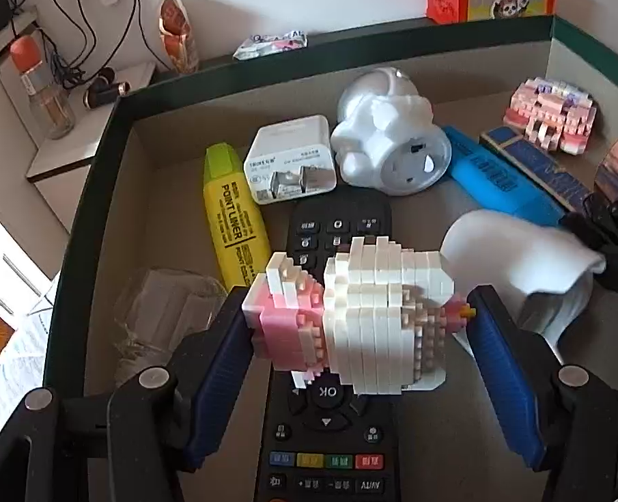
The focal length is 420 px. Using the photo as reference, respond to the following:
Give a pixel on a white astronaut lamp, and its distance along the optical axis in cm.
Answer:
(390, 138), 16.9 cm

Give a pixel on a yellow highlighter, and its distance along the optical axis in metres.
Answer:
(232, 214), 0.193 metres

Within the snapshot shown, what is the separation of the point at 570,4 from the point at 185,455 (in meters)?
1.573

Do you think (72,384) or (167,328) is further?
(167,328)

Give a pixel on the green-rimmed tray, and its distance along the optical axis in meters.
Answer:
[102, 162], 0.179 meters

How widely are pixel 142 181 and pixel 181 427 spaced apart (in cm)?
17.2

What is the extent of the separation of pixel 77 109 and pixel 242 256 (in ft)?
3.269

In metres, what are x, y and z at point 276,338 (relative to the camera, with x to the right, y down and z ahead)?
(-0.008, 0.022, 0.103)

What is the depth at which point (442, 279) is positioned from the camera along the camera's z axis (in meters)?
0.094

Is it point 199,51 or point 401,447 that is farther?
point 199,51

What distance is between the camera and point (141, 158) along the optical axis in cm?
22.0

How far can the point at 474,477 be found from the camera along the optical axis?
0.118m

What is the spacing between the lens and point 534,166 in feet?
0.581

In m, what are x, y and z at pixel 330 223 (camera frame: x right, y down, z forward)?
(0.009, -0.011, 0.175)

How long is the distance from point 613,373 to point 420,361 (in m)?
0.095

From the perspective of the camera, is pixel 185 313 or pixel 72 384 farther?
pixel 185 313

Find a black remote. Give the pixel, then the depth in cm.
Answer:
[330,425], 12.5 cm

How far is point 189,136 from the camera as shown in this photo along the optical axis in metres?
0.230

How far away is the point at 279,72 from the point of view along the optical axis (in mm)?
214

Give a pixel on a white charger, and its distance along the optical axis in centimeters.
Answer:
(289, 166), 18.1 centimeters

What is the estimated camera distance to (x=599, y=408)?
6.2 centimetres

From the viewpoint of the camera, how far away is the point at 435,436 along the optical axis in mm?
130
